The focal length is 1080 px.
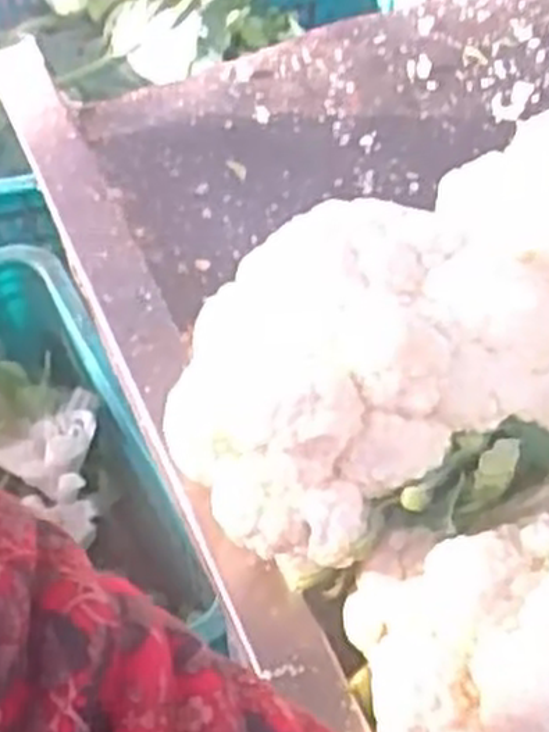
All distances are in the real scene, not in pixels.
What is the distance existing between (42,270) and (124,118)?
0.15m

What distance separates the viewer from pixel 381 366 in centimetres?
40.2

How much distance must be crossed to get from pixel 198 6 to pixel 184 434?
677mm

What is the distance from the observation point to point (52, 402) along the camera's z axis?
0.80m

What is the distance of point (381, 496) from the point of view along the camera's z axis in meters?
0.43

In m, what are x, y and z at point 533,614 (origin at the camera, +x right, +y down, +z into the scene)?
(0.094, 0.090, 0.396)

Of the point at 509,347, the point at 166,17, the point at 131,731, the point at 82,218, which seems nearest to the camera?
the point at 131,731

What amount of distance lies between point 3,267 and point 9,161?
0.737ft

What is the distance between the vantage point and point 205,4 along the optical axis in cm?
102.2

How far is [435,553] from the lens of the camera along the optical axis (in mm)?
424

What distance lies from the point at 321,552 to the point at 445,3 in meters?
0.54

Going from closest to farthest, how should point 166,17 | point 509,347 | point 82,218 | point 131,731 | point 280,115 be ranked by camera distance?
point 131,731
point 509,347
point 82,218
point 280,115
point 166,17

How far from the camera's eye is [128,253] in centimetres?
58.6

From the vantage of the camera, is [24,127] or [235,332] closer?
[235,332]

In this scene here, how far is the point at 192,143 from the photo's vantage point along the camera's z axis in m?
0.73

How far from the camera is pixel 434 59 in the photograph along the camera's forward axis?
0.79 metres

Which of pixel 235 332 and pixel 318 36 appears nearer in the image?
pixel 235 332

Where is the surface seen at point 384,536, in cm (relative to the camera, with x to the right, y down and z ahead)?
(4.4, 6.9, 43.9)

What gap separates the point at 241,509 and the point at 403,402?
0.279 feet

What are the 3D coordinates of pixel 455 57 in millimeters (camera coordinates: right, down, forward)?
(130, -223, 788)

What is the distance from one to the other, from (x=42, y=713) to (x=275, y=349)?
184 millimetres

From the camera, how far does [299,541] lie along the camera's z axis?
1.412 ft

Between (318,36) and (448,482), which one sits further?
(318,36)
